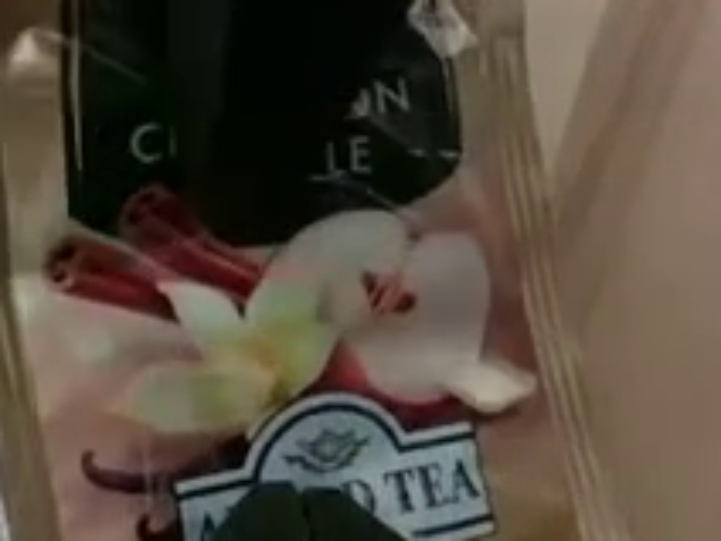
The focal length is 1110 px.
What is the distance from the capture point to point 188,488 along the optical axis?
0.324 ft

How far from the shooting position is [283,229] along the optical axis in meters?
0.107

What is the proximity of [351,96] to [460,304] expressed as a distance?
22 millimetres

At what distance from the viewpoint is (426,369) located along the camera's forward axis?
106 millimetres

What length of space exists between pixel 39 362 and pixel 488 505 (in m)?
0.044

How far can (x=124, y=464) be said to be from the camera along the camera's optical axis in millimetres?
98

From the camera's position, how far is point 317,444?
0.336 feet

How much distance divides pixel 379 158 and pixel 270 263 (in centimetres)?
1.5

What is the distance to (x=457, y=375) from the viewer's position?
0.106m

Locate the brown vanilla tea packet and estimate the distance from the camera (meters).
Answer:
[294, 369], 0.103 meters

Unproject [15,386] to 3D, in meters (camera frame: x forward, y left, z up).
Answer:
(0.099, 0.032, -0.011)

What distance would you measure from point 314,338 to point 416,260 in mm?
12

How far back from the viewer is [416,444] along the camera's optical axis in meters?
0.104

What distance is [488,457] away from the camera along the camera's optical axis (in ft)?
0.347

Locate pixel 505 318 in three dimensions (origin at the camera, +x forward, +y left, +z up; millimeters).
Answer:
(109, -14, -5)
